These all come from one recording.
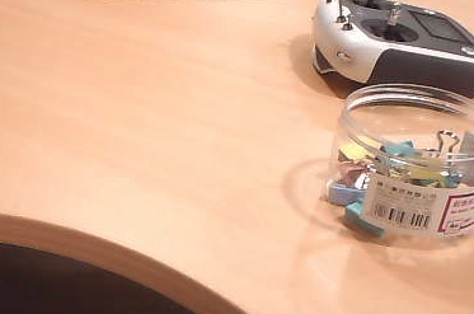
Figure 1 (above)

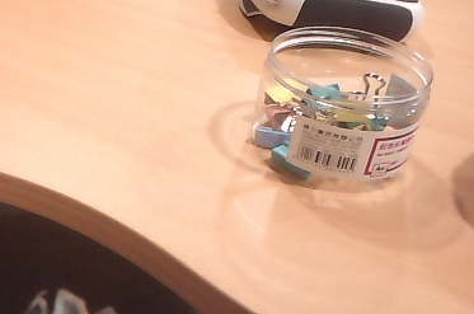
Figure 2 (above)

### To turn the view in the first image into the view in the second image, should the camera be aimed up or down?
Down

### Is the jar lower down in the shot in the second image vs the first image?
No

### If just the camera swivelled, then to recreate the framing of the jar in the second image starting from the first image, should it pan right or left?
Right

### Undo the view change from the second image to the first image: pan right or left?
Right

